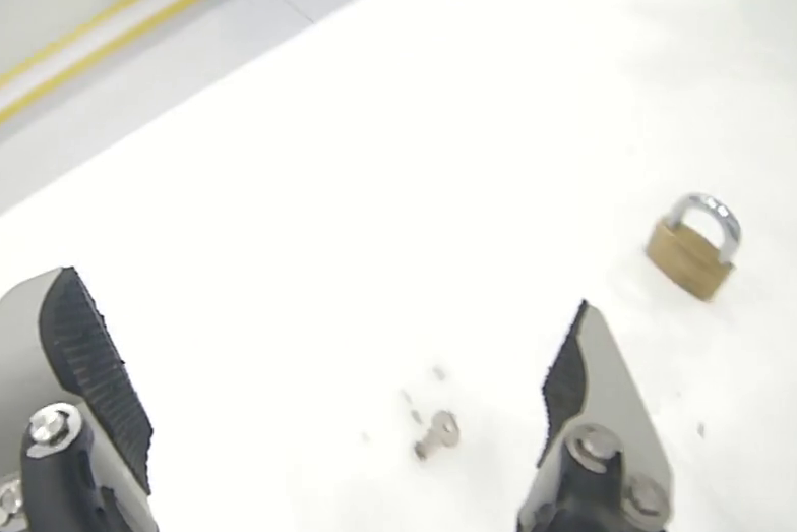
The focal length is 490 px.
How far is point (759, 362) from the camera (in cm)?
24.8
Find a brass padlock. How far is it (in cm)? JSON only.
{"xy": [694, 245], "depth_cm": 25.5}
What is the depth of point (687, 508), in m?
0.226
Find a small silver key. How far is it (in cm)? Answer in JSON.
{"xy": [436, 433], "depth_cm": 27.2}
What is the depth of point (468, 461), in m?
0.261
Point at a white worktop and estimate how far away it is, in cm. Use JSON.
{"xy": [547, 3], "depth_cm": 42.1}
